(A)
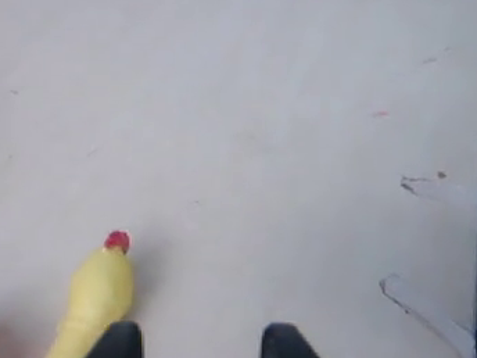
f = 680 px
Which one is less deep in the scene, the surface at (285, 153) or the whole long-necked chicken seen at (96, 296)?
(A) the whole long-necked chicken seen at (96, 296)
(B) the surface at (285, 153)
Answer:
A
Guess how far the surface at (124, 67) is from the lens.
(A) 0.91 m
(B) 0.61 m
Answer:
B
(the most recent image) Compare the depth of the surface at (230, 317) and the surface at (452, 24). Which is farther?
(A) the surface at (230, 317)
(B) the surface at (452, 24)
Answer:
B
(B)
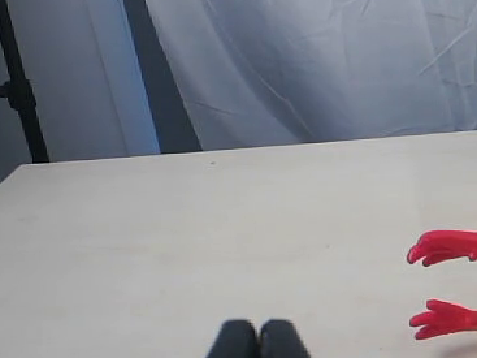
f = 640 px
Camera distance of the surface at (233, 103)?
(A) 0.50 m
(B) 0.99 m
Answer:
B
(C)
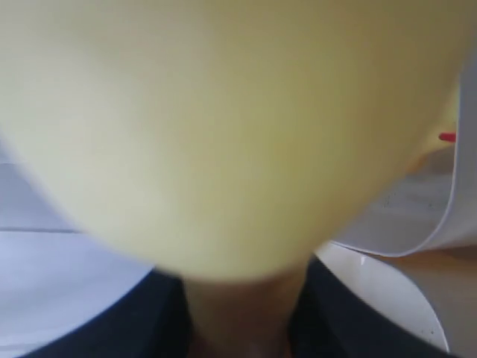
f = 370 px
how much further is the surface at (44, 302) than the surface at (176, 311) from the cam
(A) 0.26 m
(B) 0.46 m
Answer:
B
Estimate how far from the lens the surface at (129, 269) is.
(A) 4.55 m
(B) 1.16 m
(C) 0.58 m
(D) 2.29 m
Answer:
C
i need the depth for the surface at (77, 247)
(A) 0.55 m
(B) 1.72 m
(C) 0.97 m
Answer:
A
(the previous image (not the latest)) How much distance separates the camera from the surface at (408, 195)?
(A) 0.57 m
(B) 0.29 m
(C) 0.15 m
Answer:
A
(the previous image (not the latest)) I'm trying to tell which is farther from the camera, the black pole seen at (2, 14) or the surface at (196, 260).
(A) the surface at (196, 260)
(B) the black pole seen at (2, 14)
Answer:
B
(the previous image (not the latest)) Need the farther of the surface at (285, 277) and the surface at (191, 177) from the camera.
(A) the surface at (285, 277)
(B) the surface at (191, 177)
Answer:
B
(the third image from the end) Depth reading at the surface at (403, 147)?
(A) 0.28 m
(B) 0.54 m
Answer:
B
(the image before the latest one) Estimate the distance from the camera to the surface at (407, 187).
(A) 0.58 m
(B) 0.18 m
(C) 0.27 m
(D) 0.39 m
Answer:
A
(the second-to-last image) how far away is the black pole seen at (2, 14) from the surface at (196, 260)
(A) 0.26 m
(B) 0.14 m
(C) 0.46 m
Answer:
C
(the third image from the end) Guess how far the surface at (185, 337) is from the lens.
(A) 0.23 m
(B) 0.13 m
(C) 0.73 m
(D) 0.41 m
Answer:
D
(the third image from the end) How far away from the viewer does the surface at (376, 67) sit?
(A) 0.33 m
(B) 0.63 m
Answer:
B
